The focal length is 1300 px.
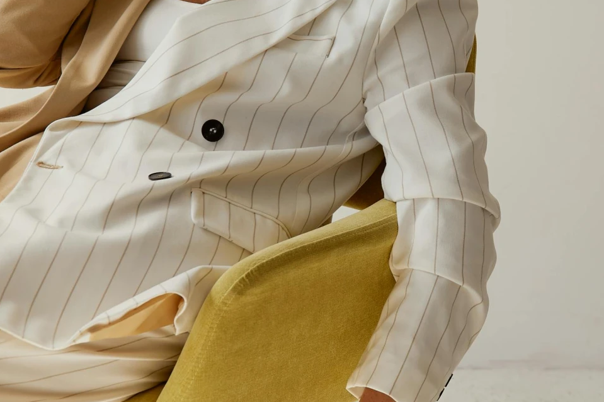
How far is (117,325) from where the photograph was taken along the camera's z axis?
150cm

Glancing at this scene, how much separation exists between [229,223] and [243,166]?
75 millimetres

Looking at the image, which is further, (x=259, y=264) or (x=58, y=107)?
(x=58, y=107)

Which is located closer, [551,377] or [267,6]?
[267,6]

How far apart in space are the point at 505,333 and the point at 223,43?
1.76m

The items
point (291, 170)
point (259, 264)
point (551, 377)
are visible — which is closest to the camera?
point (259, 264)

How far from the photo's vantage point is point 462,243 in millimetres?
1558

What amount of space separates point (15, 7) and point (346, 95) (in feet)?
1.62

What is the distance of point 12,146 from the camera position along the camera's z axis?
185 centimetres

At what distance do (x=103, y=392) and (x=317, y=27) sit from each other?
54 centimetres

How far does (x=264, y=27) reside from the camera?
172 cm

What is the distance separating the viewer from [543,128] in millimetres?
3162

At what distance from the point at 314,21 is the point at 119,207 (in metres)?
0.36

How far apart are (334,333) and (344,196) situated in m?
0.28

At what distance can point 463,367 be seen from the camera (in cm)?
331

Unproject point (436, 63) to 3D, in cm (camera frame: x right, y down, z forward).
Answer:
(17, -18, 167)

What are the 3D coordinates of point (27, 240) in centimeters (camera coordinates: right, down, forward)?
(-31, 4, 153)

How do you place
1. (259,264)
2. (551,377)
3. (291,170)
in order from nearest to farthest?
(259,264) → (291,170) → (551,377)

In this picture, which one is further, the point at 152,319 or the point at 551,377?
the point at 551,377

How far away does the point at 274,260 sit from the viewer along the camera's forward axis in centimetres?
144

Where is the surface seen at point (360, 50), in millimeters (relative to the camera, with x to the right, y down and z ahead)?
(76, -196, 1679)

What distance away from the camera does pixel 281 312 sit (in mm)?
1457

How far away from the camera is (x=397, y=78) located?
167 cm
